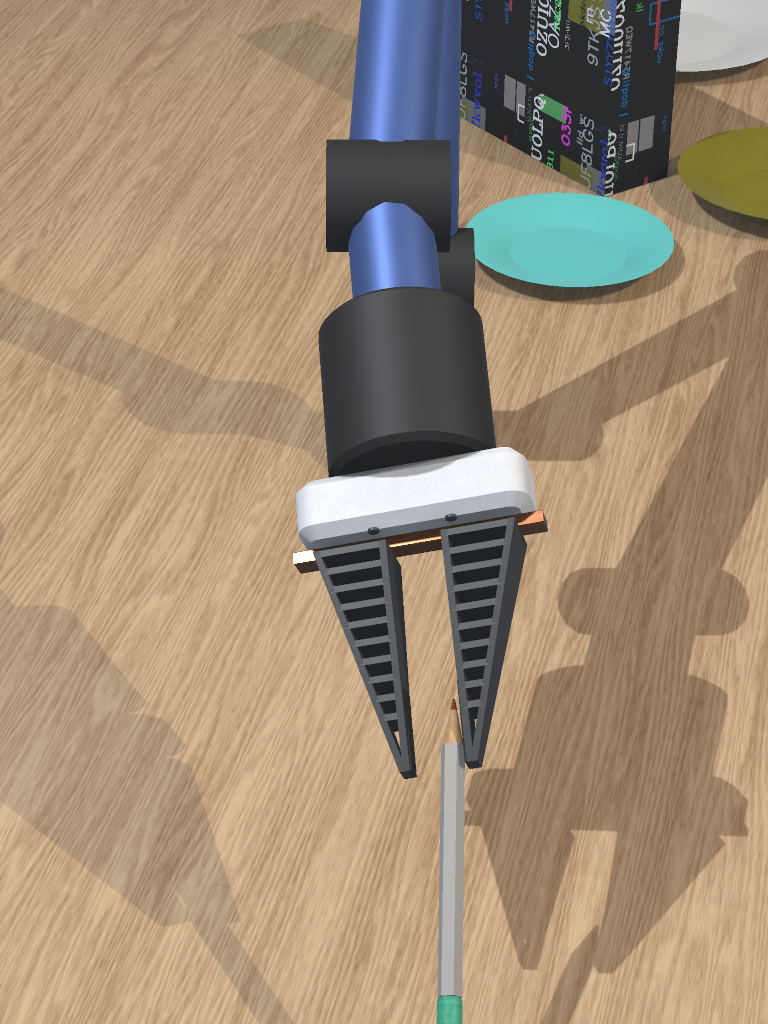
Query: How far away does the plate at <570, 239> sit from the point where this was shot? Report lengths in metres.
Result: About 1.62 m.
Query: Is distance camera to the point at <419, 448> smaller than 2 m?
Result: Yes.
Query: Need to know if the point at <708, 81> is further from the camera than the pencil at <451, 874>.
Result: Yes.
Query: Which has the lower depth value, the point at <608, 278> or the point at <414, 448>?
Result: The point at <414, 448>.
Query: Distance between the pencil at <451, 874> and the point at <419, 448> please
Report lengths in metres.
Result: About 0.18 m.
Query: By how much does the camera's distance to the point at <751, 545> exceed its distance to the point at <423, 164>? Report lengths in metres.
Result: About 0.23 m.
